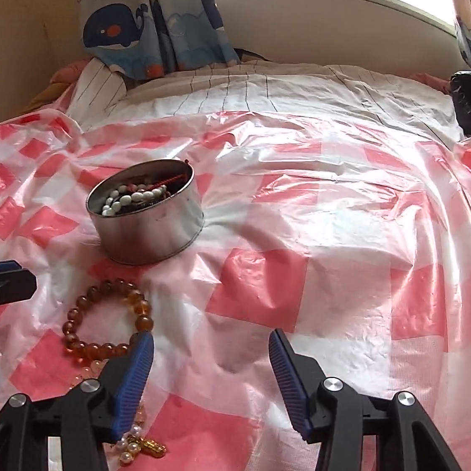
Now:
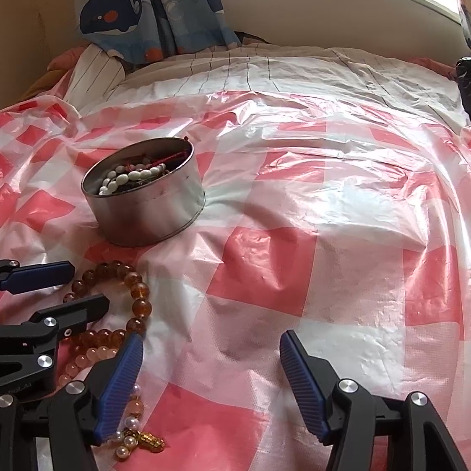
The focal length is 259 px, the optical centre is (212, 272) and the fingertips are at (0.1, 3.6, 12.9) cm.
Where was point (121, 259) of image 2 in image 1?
[124, 277]
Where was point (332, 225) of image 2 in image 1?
[323, 247]
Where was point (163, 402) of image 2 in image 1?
[165, 411]
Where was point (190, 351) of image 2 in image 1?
[190, 365]
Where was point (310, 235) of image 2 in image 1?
[303, 256]
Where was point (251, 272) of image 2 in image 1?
[247, 292]
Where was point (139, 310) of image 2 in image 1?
[142, 325]
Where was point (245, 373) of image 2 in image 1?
[241, 385]
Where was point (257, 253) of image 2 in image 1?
[253, 274]
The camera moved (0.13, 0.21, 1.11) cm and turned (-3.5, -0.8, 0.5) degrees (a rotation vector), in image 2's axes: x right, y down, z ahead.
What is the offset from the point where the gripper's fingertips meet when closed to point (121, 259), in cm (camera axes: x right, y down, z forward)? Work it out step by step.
In image 1: (124, 277)
Lens distortion: small
Corrected for the turn = (124, 277) rotated by (3.5, 0.8, -0.5) degrees = (128, 262)
Shift in x = 128 - 121 = 7 px, too small to triangulate
Depth by eye ≈ 18.2 cm
Right of the camera ≈ -6.6 cm
Down from the camera ≈ -0.9 cm
From the fingertips = (right, down, depth) - fingertips = (-6.6, -0.9, 18.2) - (0.1, 3.6, 12.9) = (-6.7, -4.5, 5.3) cm
Between the fingers? no
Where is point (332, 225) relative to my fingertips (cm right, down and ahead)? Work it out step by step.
In image 1: (323, 247)
Lens distortion: too large to triangulate
Depth by eye ≈ 14.9 cm
Right of the camera ≈ 7.6 cm
Down from the camera ≈ -3.0 cm
From the fingertips = (right, down, depth) - fingertips = (7.6, -3.0, 14.9) - (0.1, 3.6, 12.9) = (7.5, -6.6, 2.0) cm
Between the fingers? no
